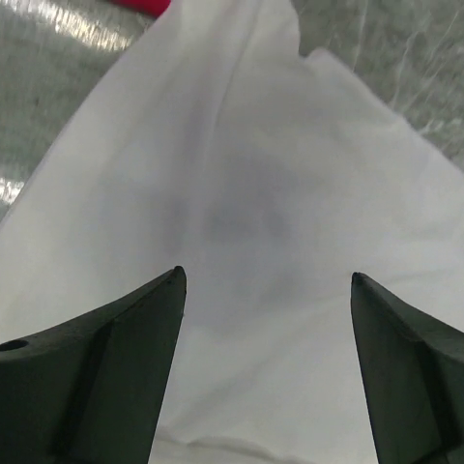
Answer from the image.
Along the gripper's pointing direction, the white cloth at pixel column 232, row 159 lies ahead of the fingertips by 87 millimetres.
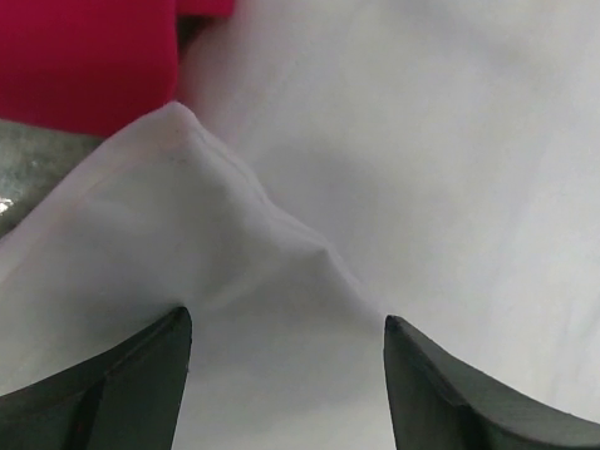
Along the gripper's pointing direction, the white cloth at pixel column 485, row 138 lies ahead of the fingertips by 58 millimetres.
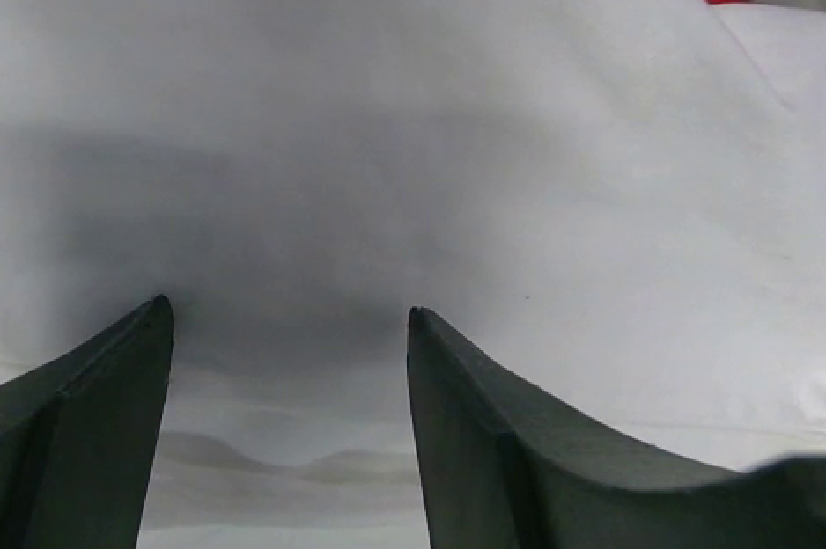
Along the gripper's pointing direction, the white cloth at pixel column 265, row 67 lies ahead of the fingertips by 34 millimetres.
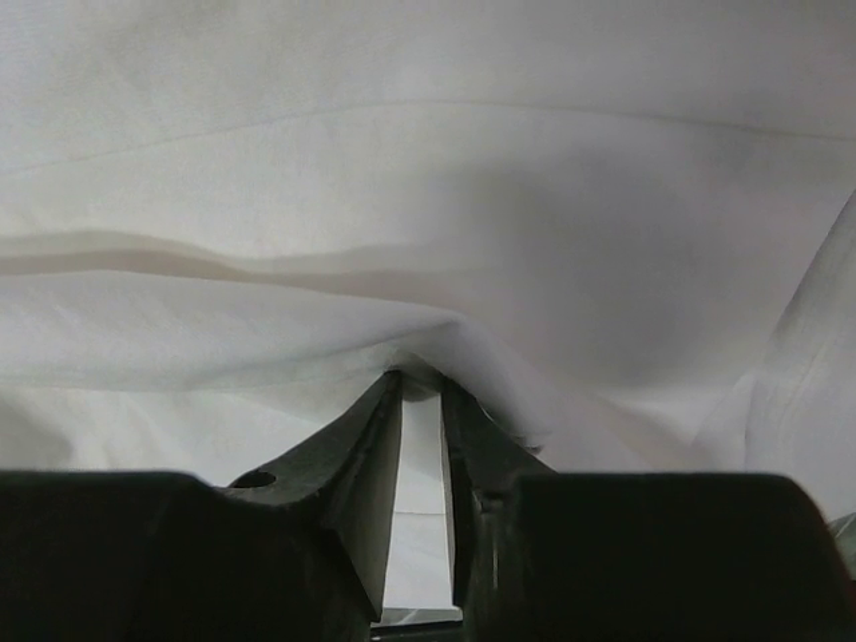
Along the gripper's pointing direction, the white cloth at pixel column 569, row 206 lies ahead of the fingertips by 16 millimetres.
